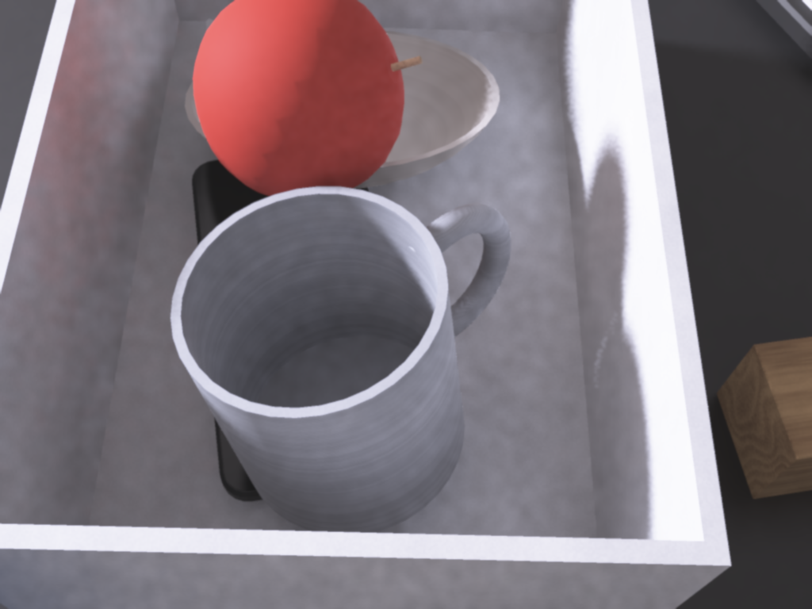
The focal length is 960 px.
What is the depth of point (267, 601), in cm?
28.1
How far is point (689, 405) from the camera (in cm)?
25.7
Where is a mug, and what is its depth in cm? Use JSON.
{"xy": [331, 336], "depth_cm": 37.7}
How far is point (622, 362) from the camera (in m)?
0.33
